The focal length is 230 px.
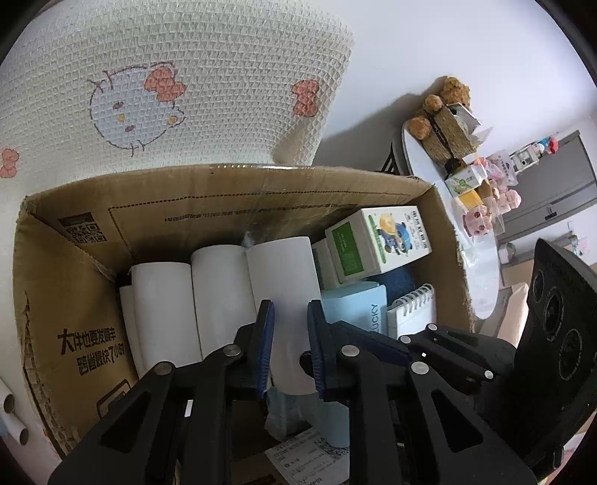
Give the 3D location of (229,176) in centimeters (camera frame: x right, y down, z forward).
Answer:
(-2.9, -3.1, 9.5)

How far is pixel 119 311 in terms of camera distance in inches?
5.49

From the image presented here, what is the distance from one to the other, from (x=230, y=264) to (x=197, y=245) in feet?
0.092

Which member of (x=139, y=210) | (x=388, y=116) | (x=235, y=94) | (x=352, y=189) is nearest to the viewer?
(x=139, y=210)

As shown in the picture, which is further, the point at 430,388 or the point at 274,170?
the point at 274,170

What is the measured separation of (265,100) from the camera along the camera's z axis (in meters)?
0.224

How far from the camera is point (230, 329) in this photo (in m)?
0.122

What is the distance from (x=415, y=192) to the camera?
0.603 ft

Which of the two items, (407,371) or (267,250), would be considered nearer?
(407,371)

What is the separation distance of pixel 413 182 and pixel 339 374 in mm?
164

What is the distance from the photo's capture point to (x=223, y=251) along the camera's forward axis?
0.444ft

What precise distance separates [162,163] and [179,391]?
0.941ft

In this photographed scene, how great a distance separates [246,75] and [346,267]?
20.8 cm

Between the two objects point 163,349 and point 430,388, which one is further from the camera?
point 163,349

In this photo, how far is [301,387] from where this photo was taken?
117 mm

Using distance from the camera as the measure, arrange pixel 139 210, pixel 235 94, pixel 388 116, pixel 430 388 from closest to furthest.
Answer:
pixel 430 388 → pixel 139 210 → pixel 235 94 → pixel 388 116

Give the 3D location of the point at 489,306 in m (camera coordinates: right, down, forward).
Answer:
(0.668, 0.203, 0.562)

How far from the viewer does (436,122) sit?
0.464m

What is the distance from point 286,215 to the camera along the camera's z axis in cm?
14.7

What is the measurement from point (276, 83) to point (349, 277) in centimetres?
21.2

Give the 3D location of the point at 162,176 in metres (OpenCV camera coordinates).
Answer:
(-0.054, -0.029, 0.078)

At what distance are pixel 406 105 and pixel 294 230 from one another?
603mm

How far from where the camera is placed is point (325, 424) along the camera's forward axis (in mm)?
141
